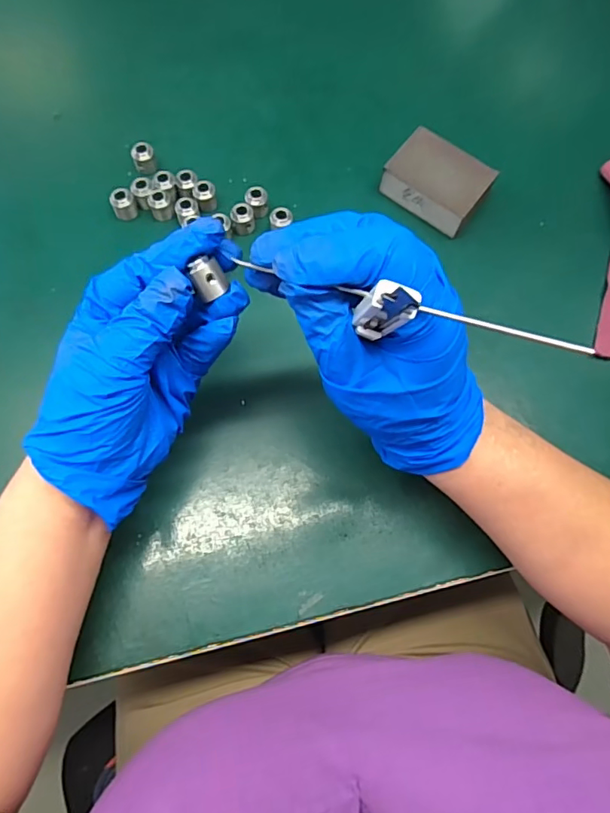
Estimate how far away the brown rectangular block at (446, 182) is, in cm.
38.2
